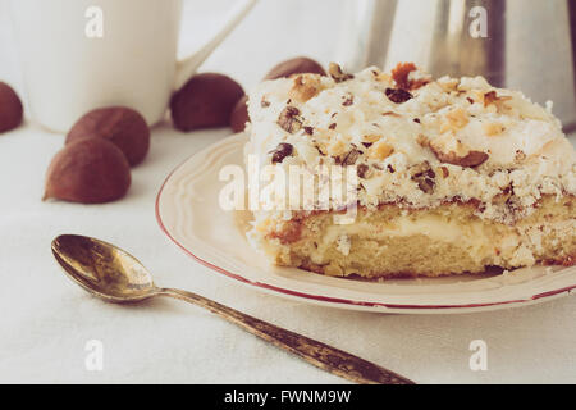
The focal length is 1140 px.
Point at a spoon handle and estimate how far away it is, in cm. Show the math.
Location: (298, 345)
Edges: (163, 288), (411, 383)
Apparent span = sqrt((411 - 163)**2 + (383 - 288)**2) = 266 px
Physical span ~ 7.9 cm
Depth = focal length * physical span / apparent span = 1140 * 7.9 / 266 = 33.9 cm
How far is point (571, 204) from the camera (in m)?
0.364
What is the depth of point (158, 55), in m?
0.481
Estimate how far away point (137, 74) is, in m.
0.479
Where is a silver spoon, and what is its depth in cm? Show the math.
Location: (140, 286)
Edges: (53, 247), (411, 383)
Apparent span = sqrt((411 - 53)**2 + (383 - 247)**2) = 383 px
Physical span ~ 12.5 cm
Depth = focal length * physical span / apparent span = 1140 * 12.5 / 383 = 37.2 cm
